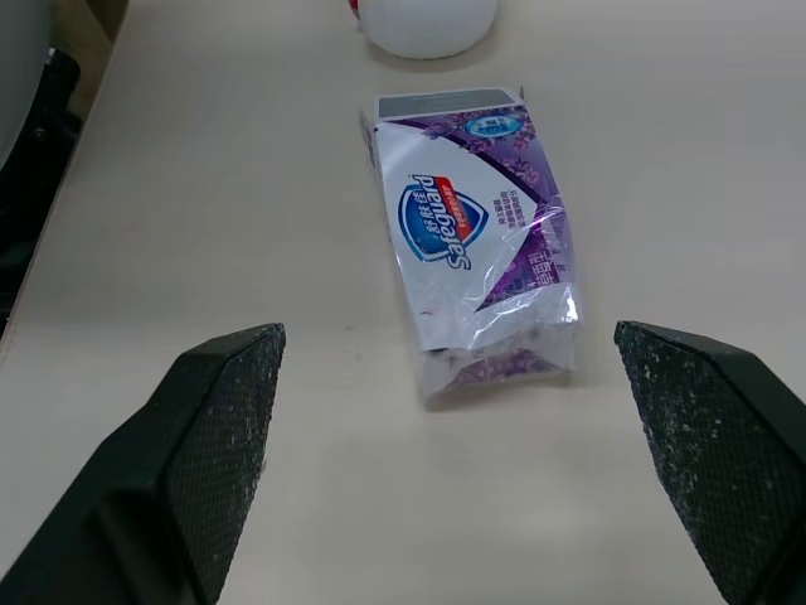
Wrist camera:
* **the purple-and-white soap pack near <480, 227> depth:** 16.4 centimetres
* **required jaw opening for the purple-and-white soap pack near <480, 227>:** 5.9 centimetres
